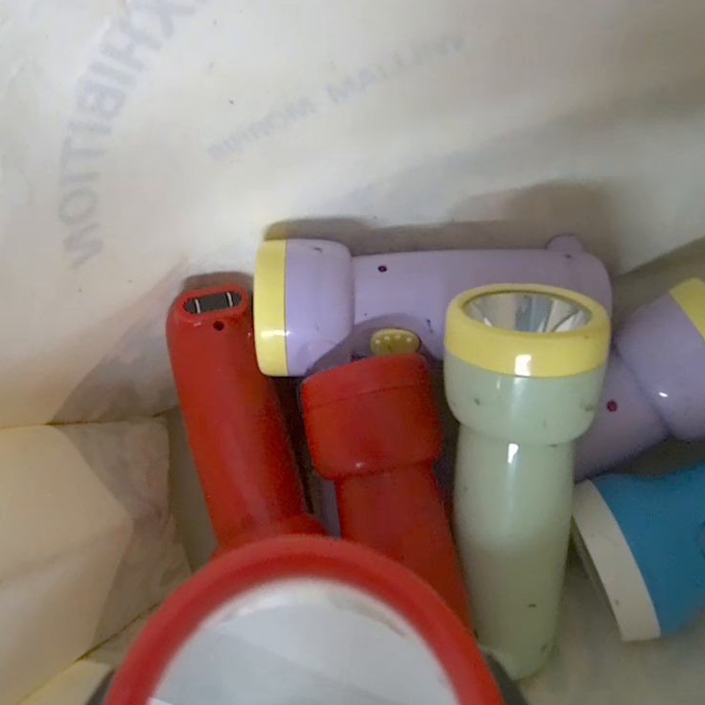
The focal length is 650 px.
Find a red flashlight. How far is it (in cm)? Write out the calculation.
Location: (239, 445)
Endpoints: (186, 432), (280, 406)
Apparent span = sqrt((280 - 186)**2 + (432 - 406)**2) = 98 px
Real span ~ 3.6 cm
Depth = focal length * real span / apparent span = 650 * 3.6 / 98 = 23.9 cm
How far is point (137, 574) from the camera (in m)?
0.261
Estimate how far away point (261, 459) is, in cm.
22.7
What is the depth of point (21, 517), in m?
0.203
